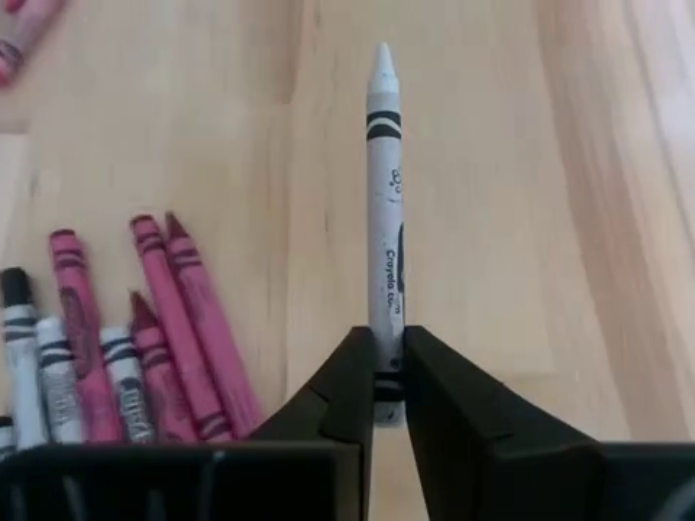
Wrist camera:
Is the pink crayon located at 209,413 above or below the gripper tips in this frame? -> Below.
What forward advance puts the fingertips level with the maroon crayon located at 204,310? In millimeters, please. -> 35 mm.
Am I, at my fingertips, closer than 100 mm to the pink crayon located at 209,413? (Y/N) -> Y.
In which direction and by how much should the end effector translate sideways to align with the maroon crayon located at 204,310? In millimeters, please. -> Left: 56 mm.
